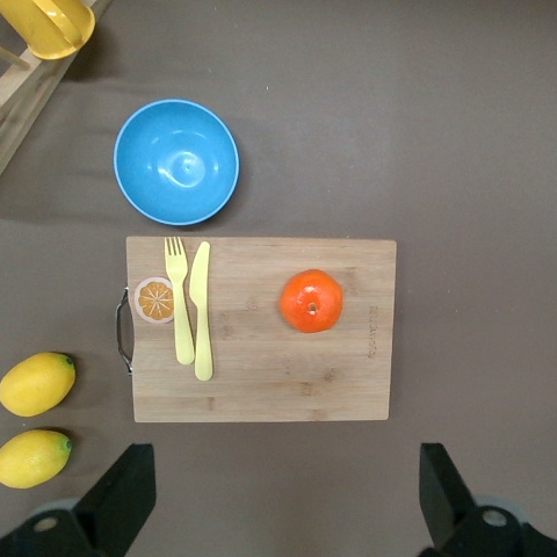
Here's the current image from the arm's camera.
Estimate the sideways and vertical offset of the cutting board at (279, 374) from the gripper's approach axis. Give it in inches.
left: 1.5 inches / down: 3.5 inches
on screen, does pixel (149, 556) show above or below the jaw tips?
below
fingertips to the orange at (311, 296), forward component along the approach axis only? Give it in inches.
around 13.6 inches
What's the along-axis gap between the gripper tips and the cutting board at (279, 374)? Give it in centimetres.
around 40.3 centimetres
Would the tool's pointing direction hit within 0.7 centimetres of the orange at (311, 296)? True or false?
false
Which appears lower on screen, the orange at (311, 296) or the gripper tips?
the gripper tips
